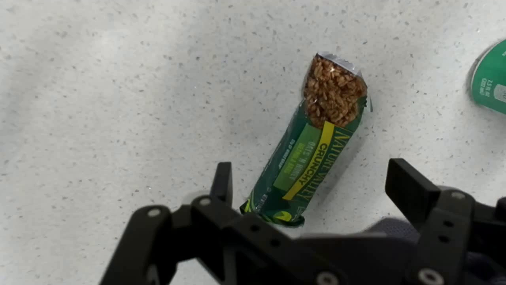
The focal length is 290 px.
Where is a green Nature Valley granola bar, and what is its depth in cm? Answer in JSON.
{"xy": [327, 116], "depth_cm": 19.2}
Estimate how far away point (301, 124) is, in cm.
19.5
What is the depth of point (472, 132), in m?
0.24
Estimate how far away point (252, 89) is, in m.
0.20
